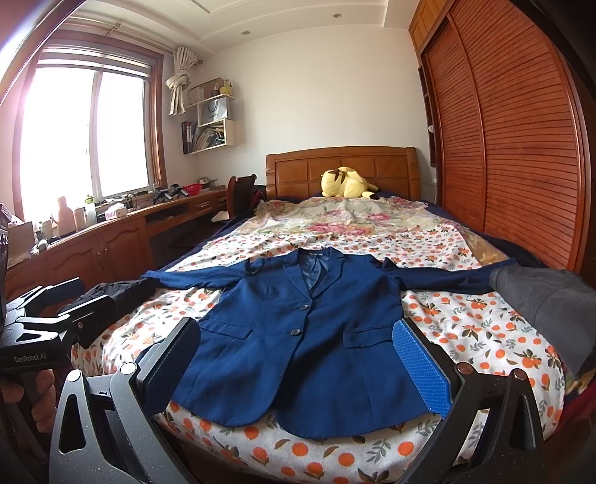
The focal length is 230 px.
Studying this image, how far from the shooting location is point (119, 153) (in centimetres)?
131.8

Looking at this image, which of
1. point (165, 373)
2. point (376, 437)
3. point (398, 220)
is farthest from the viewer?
point (398, 220)

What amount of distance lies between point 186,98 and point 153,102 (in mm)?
438

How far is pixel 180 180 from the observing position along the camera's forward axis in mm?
1995

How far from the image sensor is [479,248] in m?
0.61

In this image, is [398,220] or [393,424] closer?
[393,424]

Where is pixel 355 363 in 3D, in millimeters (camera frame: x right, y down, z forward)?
(90, 172, 322)

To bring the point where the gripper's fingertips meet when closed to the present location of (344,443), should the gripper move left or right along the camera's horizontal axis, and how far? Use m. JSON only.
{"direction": "right", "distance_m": 0.055}

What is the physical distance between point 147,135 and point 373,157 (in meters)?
2.06

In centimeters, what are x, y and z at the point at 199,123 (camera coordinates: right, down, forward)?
(-98.5, -129.6, 188.8)

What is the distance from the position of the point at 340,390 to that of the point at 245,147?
7.521ft

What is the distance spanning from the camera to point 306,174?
197.6 cm

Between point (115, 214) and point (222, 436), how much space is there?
132.7 centimetres

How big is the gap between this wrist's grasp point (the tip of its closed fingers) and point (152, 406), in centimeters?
9.2

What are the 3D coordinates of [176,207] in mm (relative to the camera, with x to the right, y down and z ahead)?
(-911, -343, 1520)

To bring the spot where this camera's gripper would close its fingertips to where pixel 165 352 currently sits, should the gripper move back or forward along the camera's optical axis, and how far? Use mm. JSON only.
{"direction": "back", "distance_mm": 53}

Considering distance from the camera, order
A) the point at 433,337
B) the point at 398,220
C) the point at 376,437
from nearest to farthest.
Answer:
the point at 376,437 < the point at 433,337 < the point at 398,220

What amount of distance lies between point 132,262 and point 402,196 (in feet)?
6.85

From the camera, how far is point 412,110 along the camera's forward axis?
1631 mm

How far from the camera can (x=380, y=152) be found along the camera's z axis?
1.81m

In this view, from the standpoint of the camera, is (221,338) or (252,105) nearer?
(221,338)

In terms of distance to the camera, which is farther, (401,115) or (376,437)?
(401,115)

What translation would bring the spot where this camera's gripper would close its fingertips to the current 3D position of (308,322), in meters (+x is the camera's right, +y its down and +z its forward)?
(0.021, 0.102, 0.319)

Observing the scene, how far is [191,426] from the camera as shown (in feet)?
0.76

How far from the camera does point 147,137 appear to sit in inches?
61.27

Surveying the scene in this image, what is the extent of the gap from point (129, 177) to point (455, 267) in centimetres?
219.0

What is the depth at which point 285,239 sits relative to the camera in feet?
3.49
